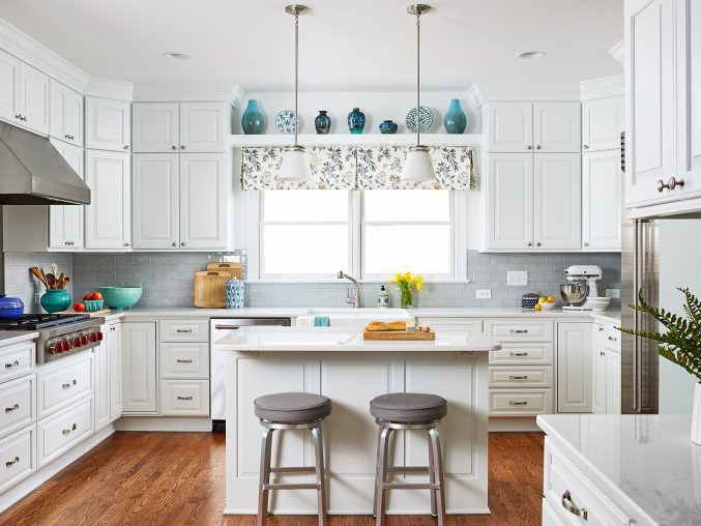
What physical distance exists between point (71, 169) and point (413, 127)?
2.77 meters

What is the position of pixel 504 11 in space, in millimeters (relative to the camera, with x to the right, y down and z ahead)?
(905, -1472, 3762)

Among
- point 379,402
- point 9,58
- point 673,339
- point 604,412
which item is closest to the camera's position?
point 673,339

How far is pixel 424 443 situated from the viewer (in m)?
3.37

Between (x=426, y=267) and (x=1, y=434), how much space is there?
11.7ft

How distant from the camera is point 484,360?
3.38m

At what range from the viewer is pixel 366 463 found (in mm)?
3392

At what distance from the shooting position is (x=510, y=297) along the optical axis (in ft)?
18.6

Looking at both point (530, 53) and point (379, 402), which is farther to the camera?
point (530, 53)

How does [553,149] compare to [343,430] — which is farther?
[553,149]

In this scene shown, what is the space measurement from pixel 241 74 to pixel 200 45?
0.73 meters

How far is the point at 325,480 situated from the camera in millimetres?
3390

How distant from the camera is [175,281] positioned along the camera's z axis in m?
5.70

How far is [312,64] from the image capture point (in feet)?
15.8

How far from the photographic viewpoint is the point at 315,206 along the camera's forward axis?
19.0 ft

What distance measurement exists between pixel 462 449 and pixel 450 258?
8.48 ft

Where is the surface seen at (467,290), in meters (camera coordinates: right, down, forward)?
(1.04, 0.24, 5.70)

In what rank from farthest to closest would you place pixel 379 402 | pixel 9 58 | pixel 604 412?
pixel 604 412, pixel 9 58, pixel 379 402

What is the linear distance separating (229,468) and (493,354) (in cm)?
244

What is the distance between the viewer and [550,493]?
1.86 metres

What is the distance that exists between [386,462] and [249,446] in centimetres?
76

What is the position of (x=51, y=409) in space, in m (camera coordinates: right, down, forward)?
(-1.83, 0.90, 3.96)

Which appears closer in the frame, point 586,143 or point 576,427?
point 576,427
